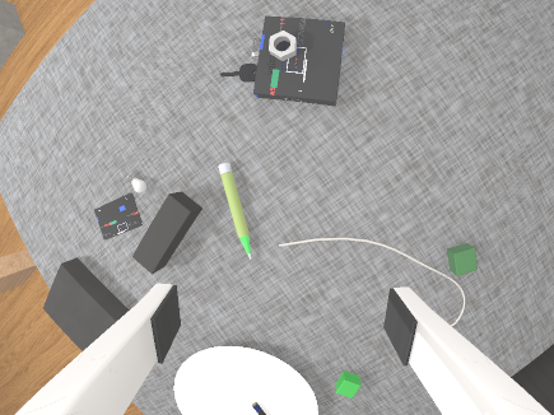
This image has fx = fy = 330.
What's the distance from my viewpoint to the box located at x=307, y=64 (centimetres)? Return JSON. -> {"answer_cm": 39.1}
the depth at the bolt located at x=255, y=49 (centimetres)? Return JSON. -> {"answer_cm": 41.7}
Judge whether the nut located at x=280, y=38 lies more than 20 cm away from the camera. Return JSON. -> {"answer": true}
